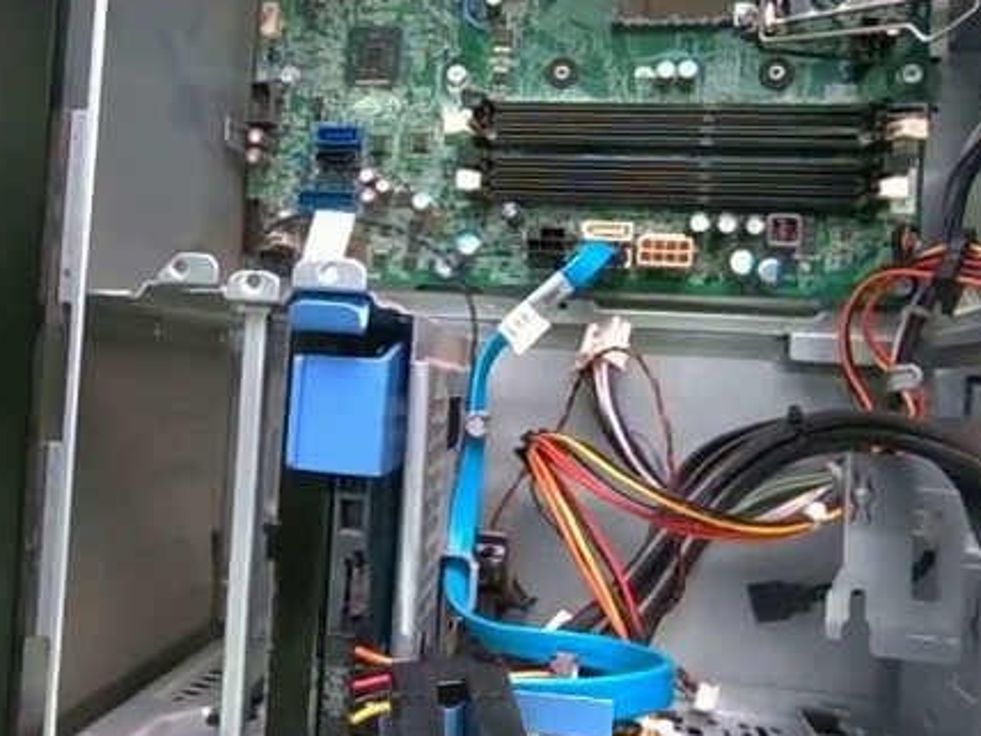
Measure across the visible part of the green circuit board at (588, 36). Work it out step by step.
Real span ≈ 24.0 cm
Opposite edges: (262, 22), (923, 52)
Span in pixels = √((923 - 262)² + (52 - 22)²) = 662 px
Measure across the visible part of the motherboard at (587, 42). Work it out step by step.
Real span ≈ 24.1 cm
Opposite edges: (259, 36), (926, 49)
Span in pixels = √((926 - 259)² + (49 - 36)²) = 667 px
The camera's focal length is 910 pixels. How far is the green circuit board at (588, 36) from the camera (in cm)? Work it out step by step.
Distance from the camera = focal length × real span / span in pixels = 910 × 24.0 / 662 = 33.0 cm
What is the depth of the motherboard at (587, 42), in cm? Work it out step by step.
Distance from the camera = focal length × real span / span in pixels = 910 × 24.1 / 667 = 32.9 cm
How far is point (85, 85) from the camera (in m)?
0.207
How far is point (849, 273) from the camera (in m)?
0.312
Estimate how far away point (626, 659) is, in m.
0.227
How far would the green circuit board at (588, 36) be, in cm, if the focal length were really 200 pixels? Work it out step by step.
Distance from the camera = focal length × real span / span in pixels = 200 × 24.0 / 662 = 7.3 cm
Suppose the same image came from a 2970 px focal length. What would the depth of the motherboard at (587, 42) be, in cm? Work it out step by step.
Distance from the camera = focal length × real span / span in pixels = 2970 × 24.1 / 667 = 107.3 cm
